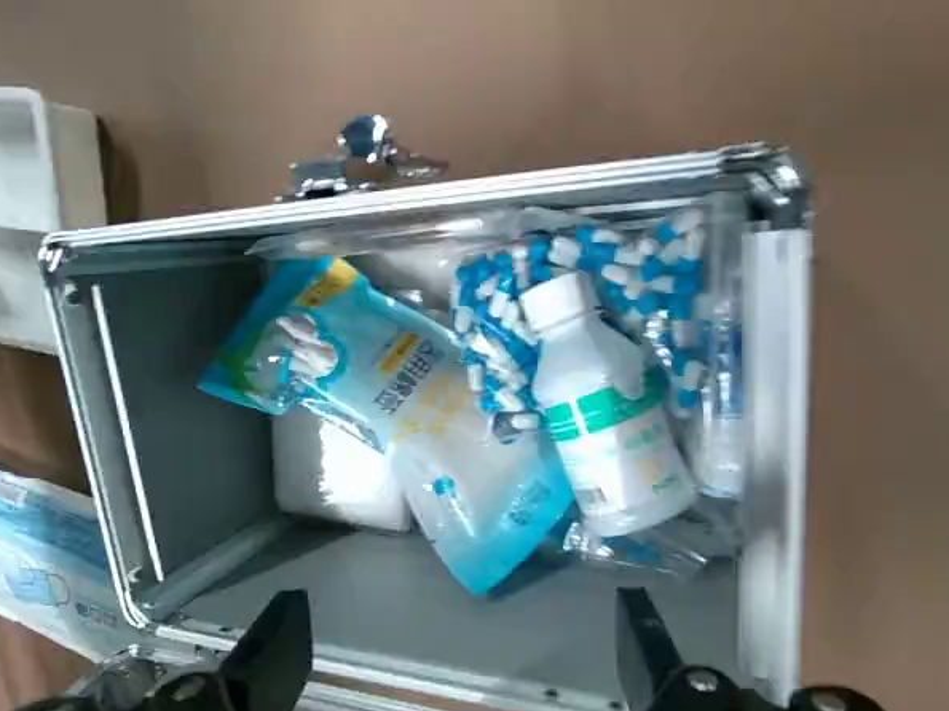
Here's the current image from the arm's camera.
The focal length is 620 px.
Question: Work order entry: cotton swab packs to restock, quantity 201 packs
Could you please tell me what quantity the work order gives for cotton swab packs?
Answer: 201 packs

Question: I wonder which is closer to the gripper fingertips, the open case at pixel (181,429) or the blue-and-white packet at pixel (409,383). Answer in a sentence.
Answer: The blue-and-white packet — that one's closer.

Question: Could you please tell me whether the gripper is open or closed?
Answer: Open

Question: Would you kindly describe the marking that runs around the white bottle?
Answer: The white bottle has a green band running around its label.

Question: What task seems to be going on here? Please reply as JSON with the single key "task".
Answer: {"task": "packing or unpacking medical supplies in a metal-framed case"}

